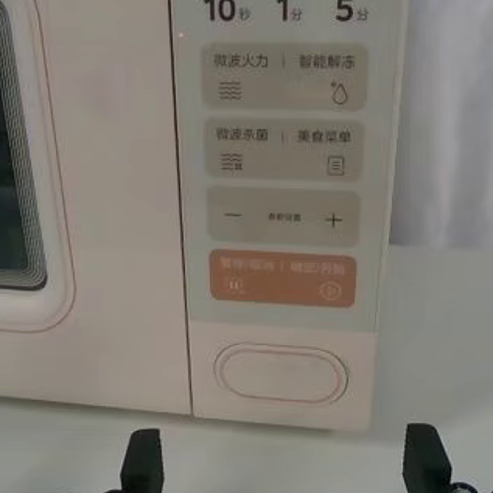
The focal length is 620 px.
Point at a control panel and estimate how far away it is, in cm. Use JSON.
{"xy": [285, 162], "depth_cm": 22.7}
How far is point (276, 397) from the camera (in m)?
0.270
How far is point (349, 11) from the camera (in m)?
0.203
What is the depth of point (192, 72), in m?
0.219
